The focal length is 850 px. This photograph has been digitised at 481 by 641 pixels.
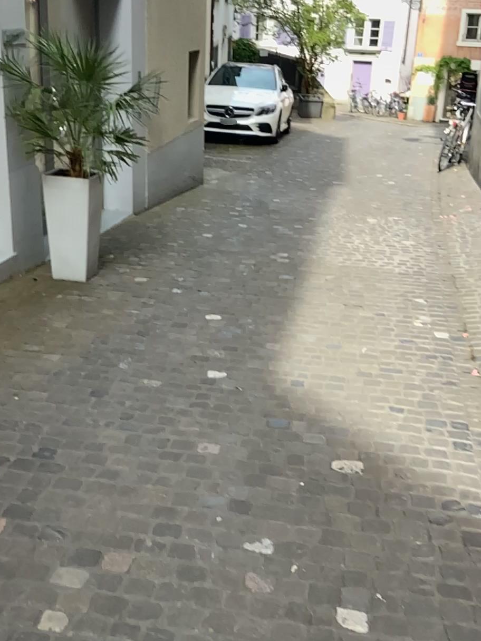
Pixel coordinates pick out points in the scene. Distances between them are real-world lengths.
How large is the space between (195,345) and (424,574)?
2.18 meters

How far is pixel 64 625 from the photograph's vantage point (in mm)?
2355

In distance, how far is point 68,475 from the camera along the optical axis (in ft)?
10.3

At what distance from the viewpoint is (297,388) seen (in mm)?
4135

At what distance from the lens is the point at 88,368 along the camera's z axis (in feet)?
13.7

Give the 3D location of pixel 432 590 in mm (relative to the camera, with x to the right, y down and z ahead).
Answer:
(593, 834, 2648)

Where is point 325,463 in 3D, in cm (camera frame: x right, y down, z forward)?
(34, 57, 341)

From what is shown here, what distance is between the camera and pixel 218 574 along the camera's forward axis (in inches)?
104

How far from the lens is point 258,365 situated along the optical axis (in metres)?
4.40

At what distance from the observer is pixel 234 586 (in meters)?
2.59

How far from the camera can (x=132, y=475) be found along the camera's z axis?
3.19 m

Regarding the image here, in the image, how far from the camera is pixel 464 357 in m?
4.68

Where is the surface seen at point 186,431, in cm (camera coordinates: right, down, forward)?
(-23, 47, 359)
